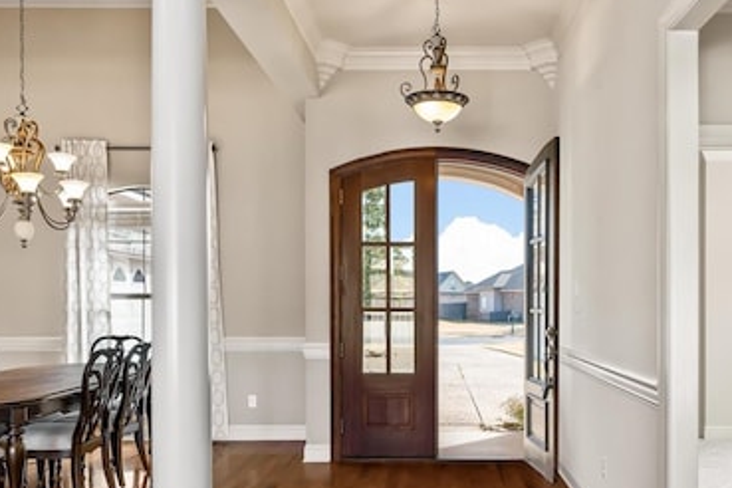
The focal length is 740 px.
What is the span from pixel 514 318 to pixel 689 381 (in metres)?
10.00

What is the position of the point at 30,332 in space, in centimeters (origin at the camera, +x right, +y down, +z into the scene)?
(-297, 80, 686)

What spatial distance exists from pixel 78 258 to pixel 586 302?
14.7 ft

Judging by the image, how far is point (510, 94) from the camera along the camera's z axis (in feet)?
19.0

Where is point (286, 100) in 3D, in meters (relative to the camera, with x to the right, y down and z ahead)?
(-0.65, -1.20, 6.32)

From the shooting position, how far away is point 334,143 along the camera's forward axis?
5.89 meters

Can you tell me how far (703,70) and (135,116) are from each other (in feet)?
16.2

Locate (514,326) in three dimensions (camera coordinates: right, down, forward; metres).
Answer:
(2.58, 1.43, 12.53)

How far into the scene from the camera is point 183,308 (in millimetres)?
3019

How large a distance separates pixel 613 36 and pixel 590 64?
1.80ft

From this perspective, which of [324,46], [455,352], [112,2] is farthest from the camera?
[455,352]

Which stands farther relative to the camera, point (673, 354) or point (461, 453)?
point (461, 453)

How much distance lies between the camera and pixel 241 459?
19.4 ft

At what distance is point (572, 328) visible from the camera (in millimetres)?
4762

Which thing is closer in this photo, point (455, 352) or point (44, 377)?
point (44, 377)

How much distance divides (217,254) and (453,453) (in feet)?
8.70

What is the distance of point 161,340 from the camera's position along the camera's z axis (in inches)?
119

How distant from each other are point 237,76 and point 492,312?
7.51 m

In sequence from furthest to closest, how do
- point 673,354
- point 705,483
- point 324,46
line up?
point 324,46 → point 705,483 → point 673,354

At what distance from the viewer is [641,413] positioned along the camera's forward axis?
3.19 m

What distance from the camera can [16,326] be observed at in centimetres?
687

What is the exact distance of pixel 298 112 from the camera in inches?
251

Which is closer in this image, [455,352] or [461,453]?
[461,453]
